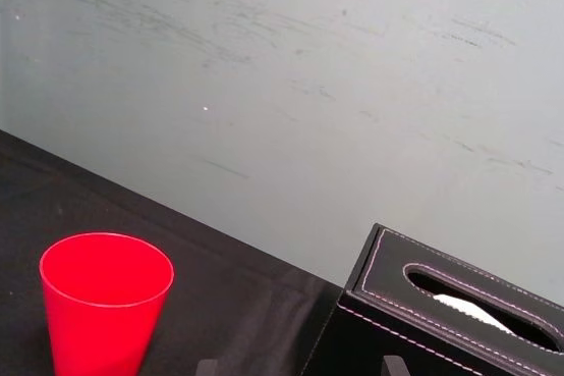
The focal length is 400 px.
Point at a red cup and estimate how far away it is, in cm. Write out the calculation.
Location: (106, 314)
Endpoints: (47, 324), (162, 308)
Size in pixels = √((162 − 47)² + (324 − 308)²) = 116 px
True size ≈ 5.6 cm
Distance = focal length × true size / size in pixels = 400 × 5.6 / 116 = 19.3 cm
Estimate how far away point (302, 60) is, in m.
0.616
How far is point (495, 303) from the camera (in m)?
0.279
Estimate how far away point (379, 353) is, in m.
0.233
